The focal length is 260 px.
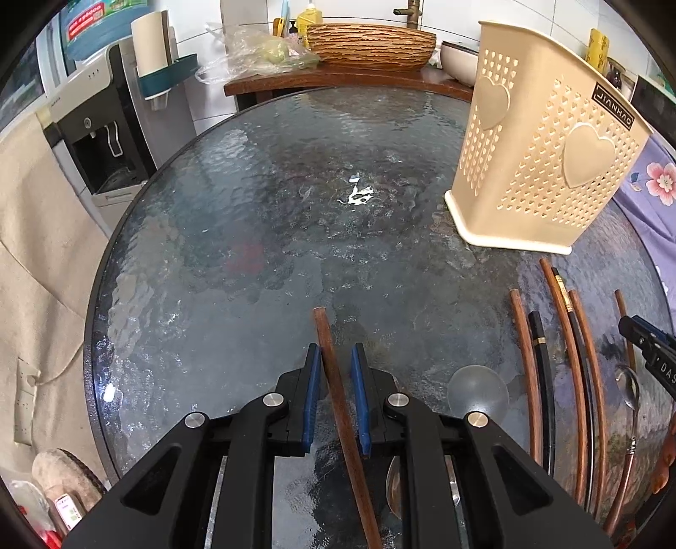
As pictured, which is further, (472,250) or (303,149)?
(303,149)

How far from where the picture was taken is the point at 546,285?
0.156 meters

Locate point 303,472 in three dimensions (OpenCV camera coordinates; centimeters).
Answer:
(-1.6, 9.0, 10.0)

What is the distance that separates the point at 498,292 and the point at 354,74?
2.024 feet

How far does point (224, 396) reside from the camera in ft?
0.390

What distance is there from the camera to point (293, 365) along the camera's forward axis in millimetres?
130

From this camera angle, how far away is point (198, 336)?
13.7 centimetres

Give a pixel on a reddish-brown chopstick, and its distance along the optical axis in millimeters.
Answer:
[323, 323], 138 millimeters

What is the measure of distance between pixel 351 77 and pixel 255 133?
40.3 cm

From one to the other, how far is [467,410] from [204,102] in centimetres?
91.8

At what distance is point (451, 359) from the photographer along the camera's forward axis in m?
0.130

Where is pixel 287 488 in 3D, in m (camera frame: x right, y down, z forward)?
(-0.024, 0.098, 0.094)

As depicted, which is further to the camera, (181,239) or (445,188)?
(445,188)

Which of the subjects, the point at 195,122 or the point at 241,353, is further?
the point at 195,122

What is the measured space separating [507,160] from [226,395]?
0.664 ft

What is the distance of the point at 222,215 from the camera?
19.3 centimetres

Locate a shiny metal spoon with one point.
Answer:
(630, 389)

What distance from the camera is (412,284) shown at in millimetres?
157

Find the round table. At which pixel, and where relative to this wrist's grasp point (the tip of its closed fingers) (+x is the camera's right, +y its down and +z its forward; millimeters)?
[254, 211], offset (-66, -92, 62)

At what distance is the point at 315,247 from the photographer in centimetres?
17.2

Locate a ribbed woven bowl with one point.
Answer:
(372, 42)
